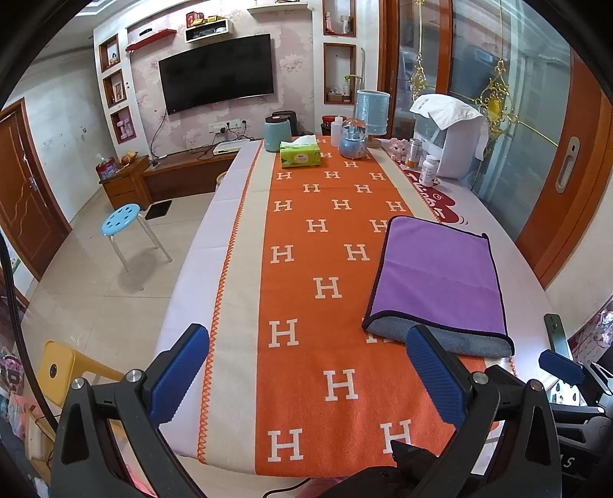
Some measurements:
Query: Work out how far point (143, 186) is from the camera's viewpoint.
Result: Approximately 1.95 meters.
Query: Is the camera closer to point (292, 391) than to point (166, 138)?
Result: yep
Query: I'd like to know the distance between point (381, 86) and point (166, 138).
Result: It's about 2.18 meters.
